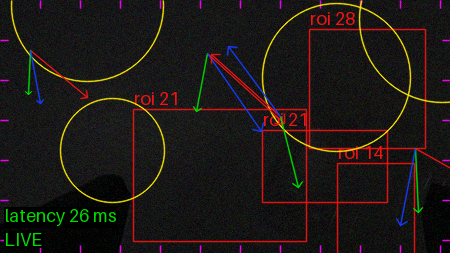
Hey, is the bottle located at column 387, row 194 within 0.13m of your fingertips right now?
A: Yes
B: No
B

